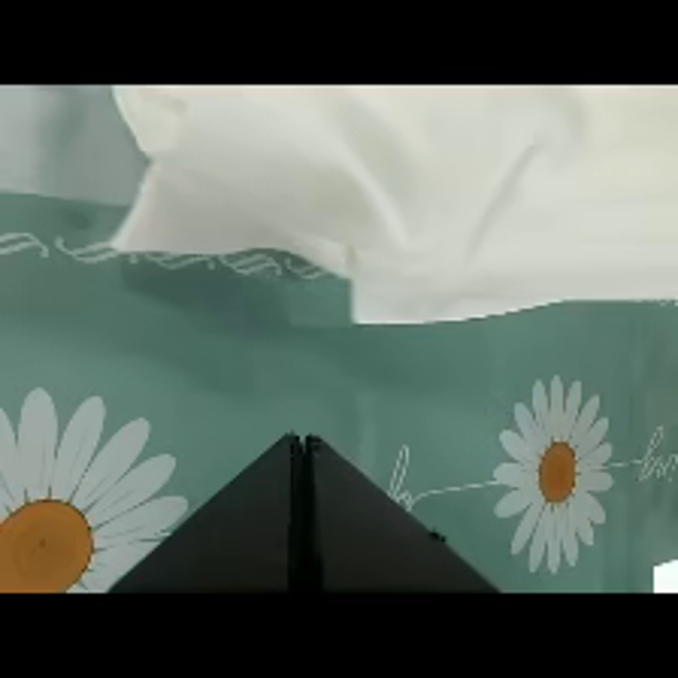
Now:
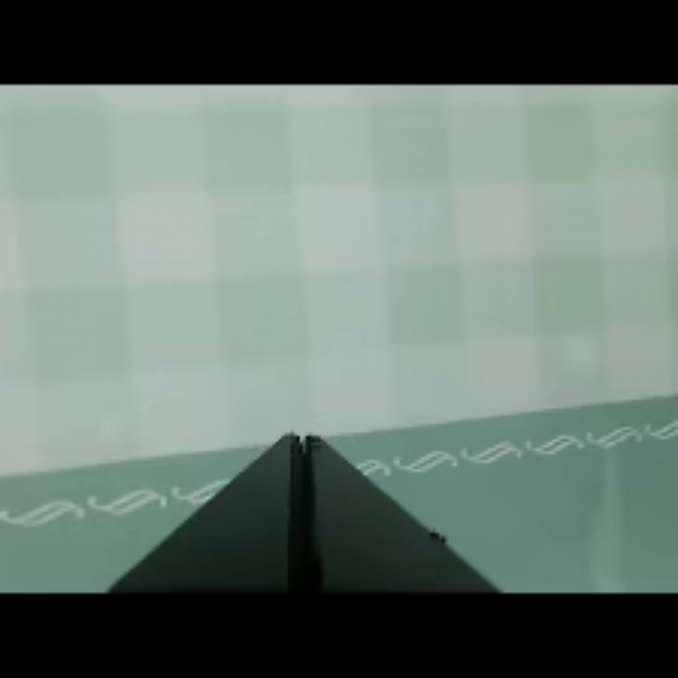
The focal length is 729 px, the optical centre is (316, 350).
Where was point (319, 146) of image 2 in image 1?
out of view
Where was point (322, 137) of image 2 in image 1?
out of view
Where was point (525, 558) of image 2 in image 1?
[343, 379]
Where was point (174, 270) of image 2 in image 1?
out of view
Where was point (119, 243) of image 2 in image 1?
out of view
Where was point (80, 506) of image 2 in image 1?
out of view
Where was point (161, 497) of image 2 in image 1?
out of view
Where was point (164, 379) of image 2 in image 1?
out of view
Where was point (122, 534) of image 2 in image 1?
out of view
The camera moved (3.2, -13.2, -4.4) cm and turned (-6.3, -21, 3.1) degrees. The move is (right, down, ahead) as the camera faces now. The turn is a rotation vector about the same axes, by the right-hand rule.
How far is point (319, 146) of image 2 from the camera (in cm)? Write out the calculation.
Same point in image 1: out of view, so can't triangulate
Depth by eye ~ 33.0 cm
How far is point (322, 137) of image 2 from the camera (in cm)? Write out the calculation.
Same point in image 1: out of view, so can't triangulate
Depth by eye ~ 33.0 cm
